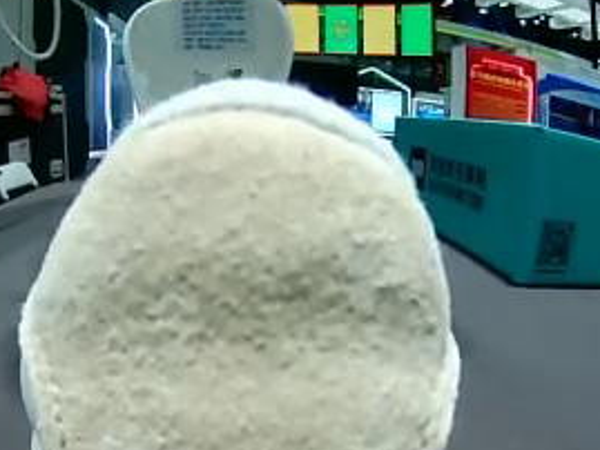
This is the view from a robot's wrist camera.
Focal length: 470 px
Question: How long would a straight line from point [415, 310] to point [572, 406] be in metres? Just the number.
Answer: 0.203

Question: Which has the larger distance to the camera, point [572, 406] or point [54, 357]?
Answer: point [572, 406]

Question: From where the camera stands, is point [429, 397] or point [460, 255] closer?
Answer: point [429, 397]

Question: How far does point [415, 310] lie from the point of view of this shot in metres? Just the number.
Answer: 0.063

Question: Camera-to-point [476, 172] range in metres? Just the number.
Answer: 0.467

